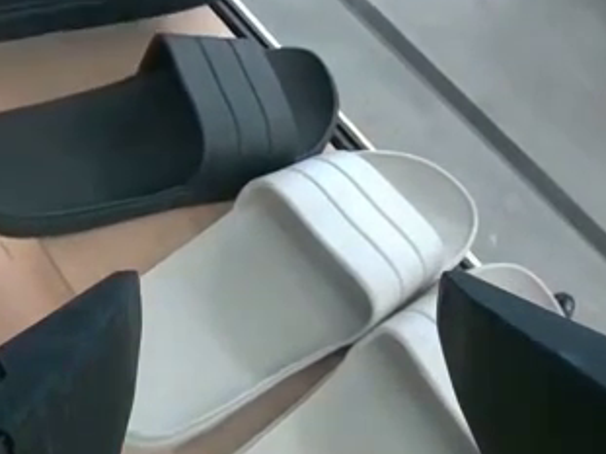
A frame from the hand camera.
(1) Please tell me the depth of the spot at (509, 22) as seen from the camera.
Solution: 223.7 centimeters
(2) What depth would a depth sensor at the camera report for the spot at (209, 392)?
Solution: 30.7 centimeters
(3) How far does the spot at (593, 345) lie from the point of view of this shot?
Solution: 8.3 centimeters
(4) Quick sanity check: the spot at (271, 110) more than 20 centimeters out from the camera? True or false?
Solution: true
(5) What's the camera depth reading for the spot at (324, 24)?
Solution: 200.6 centimeters
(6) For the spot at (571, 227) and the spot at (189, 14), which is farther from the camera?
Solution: the spot at (571, 227)
